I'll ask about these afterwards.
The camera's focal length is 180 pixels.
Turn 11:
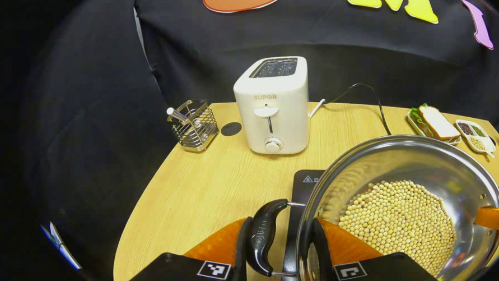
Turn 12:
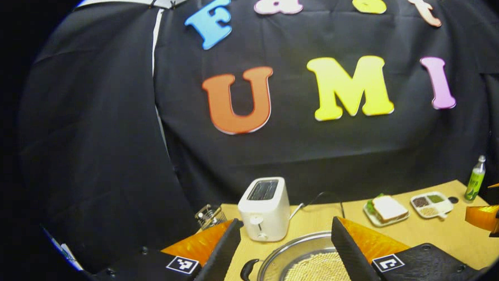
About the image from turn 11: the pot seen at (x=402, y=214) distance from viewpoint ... 5 inches
